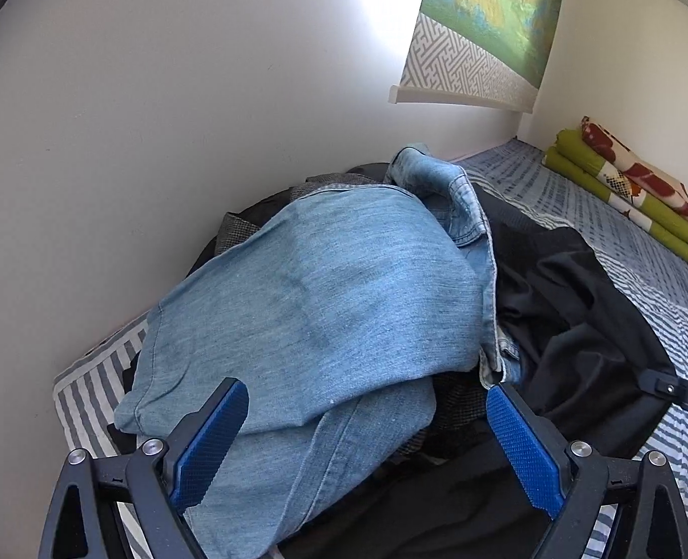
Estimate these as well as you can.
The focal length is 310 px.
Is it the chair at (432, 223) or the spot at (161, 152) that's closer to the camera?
I don't see any chair in this image.

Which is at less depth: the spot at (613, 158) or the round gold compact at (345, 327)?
I'd need a view that shows the round gold compact, and this one doesn't.

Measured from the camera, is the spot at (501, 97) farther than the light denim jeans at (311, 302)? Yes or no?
Yes.

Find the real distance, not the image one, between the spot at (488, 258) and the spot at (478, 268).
Somewhere around 0.013 meters.

